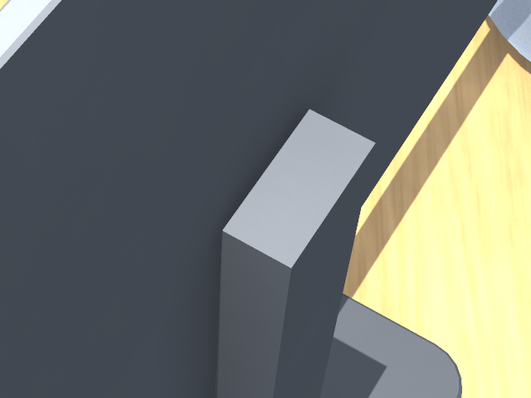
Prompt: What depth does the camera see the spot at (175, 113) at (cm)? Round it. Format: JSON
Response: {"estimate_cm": 33}

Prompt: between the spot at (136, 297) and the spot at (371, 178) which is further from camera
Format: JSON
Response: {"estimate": "spot at (371, 178)"}

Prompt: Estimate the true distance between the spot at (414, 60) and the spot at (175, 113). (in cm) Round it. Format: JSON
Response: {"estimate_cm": 27}

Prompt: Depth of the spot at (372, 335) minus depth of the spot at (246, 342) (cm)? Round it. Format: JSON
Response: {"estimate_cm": 23}

